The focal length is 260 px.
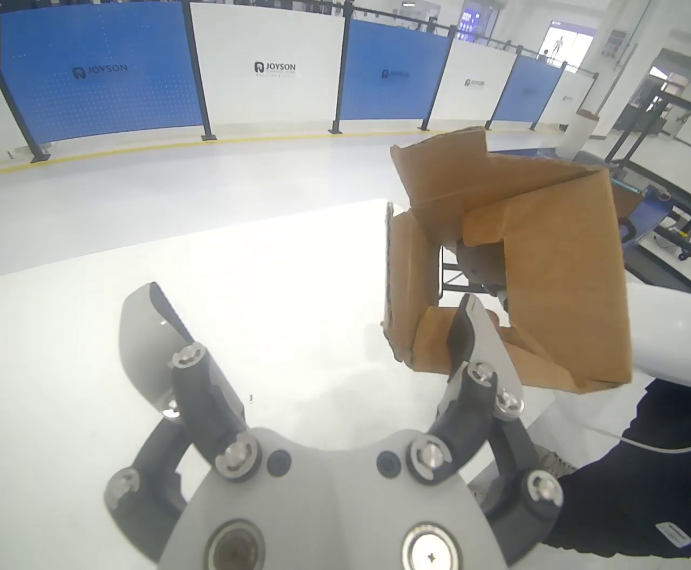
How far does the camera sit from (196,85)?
2.258 metres

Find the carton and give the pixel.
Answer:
(549, 260)

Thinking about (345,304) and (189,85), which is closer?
(345,304)

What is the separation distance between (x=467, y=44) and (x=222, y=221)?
3.730 metres

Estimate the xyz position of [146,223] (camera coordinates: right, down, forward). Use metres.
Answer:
(-1.246, -0.404, 1.653)

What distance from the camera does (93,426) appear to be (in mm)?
288

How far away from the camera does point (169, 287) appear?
44.3 cm

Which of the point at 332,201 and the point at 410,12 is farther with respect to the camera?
the point at 410,12

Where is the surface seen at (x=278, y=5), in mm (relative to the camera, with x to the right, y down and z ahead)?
(-525, -2560, 2184)

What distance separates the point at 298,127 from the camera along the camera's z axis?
2.906 metres

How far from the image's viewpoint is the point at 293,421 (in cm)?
32.0

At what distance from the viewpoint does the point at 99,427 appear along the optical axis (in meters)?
0.288

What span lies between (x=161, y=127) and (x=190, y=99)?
1.280 ft

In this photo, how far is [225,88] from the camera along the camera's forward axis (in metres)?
2.371

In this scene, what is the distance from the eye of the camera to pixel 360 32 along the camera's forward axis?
8.068ft

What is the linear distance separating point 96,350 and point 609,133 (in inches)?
293.91

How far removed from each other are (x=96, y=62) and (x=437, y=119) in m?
3.855

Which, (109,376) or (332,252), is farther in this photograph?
(332,252)
